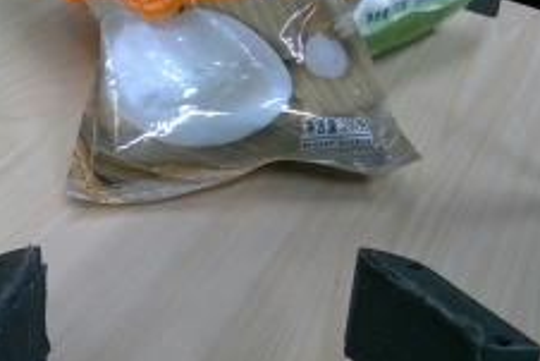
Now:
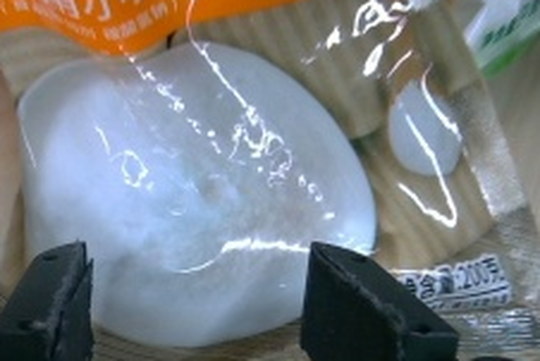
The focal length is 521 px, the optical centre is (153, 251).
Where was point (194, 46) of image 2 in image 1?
[196, 10]
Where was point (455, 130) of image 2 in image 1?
[344, 57]
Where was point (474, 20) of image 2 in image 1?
[358, 4]
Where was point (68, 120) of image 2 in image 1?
[126, 33]
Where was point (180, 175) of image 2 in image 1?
[185, 65]
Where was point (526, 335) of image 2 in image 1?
[379, 158]
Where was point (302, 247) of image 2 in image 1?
[250, 99]
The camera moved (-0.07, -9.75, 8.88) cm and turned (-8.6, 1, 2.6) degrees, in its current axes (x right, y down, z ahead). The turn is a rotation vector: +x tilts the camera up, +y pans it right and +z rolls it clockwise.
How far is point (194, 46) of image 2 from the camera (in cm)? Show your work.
Same point in image 1: (196, 10)
Lens distortion: small
With the camera's turn undone = (196, 10) rotated by (8.6, -1, -2.6) degrees = (176, -94)
Shift in y = -94 - 46 = -140 px
Pixels from centre = -94 - 251 = -345 px
Depth = (focal length · move down - pixels from centre · move ahead) / shift = (521 · (-9.75) - (-345) · 8.88) / (-140) = (-5079.75 - (-3063.6)) / (-140) = -2016.15 / (-140) = 14.4 cm
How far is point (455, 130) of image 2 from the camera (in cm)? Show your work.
Same point in image 1: (344, 57)
Lens distortion: small
With the camera's turn undone = (344, 57) rotated by (8.6, -1, -2.6) degrees = (336, -46)
Shift in y = -46 - 130 = -176 px
Pixels from centre = -46 - 251 = -297 px
Depth = (focal length · move down - pixels from centre · move ahead) / shift = (521 · (-9.75) - (-297) · 8.88) / (-176) = (-5079.75 - (-2637.36)) / (-176) = -2442.39 / (-176) = 13.9 cm
